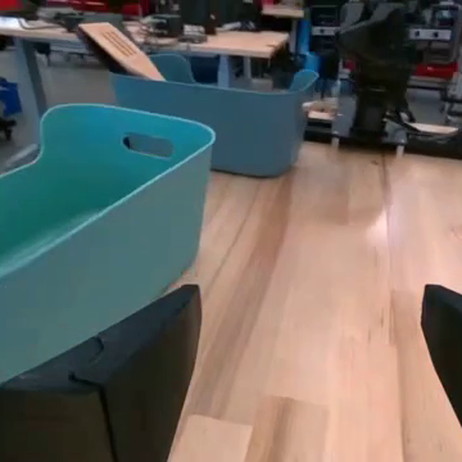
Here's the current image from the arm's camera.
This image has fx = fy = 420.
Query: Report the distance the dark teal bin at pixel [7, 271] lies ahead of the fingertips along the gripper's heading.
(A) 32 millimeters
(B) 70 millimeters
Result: B
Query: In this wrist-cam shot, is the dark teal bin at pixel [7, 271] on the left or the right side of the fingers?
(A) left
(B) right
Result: A
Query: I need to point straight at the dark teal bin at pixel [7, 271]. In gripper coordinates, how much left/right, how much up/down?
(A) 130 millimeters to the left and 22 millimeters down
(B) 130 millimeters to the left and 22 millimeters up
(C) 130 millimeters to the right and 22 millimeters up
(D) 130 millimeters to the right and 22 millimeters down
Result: A
